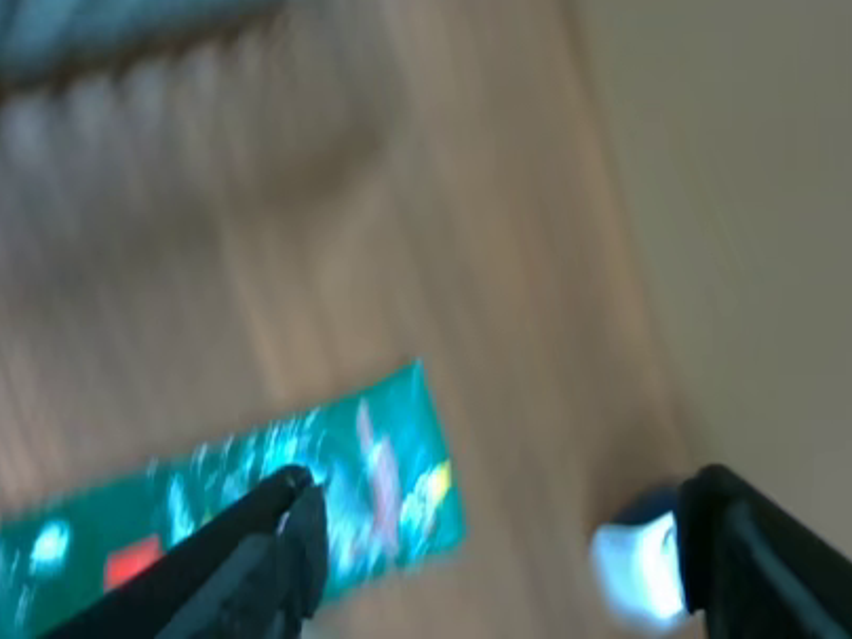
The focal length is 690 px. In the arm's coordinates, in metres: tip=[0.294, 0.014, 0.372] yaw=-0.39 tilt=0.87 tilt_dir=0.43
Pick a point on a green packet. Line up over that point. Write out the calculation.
Green packet: at (32, 566)
Spot straight below the gripper: (87, 387)
Offset right in the image ≈ -0.019 m
Offset up in the image ≈ -0.095 m
Image right, in the arm's axes = (cos(yaw), sin(yaw)) = (cos(-0.39), sin(-0.39)) = (0.925, -0.380)
Image up, in the arm's axes = (-sin(yaw), cos(yaw)) = (0.380, 0.925)
Move = offset right × image right + offset up × image up = -0.019 × (0.925, -0.380) + (-0.095) × (0.380, 0.925) = (-0.054, -0.081) m
New position = tip + move = (0.294, 0.014) + (-0.054, -0.081) = (0.240, -0.067) m
Length of the move = √((-0.054)² + (-0.081)²) = 0.097 m
Lined up before moving (within 0.02 m)? 0.097 ≥ 0.02, so no
